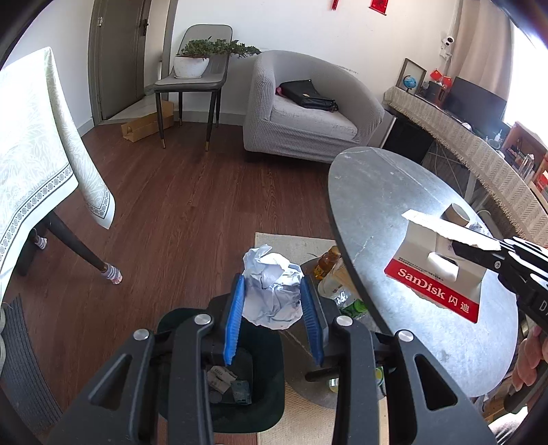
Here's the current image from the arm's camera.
Pixel <303, 205> has a depth from the camera of 1.01 metres.
Pixel <131, 126> has a depth from the camera of 1.18 metres.
Pixel <391, 233> has a depth from the camera of 0.20 metres.
Pixel <113, 255> has a depth from the camera of 0.63 metres.
Pixel <127, 129> has a depth from the camera of 1.17 metres.
Pixel <304, 401> has a depth from the camera of 0.45 metres.
Pixel <172, 134> sits 1.29 metres from the camera.
As the crow flies, pixel <303, 205> to pixel <304, 401> is 0.83 metres.
